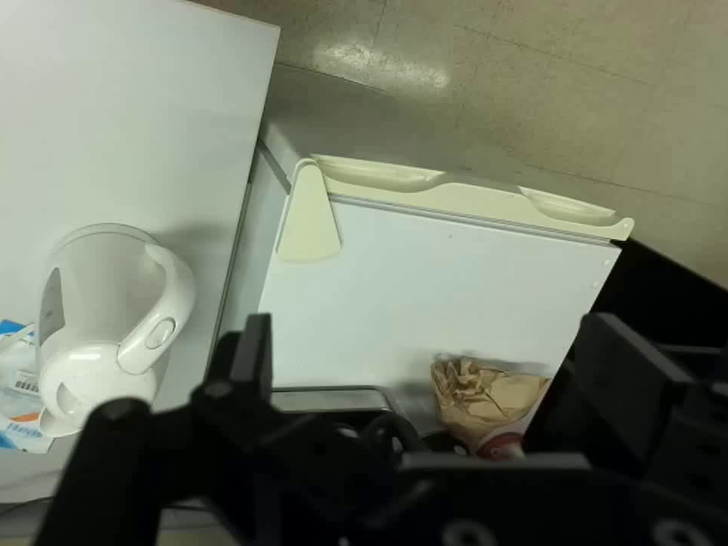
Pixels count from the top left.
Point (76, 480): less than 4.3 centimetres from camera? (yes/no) No
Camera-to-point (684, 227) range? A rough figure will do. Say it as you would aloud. Two hundred twenty-four centimetres
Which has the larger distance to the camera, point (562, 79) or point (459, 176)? Point (562, 79)
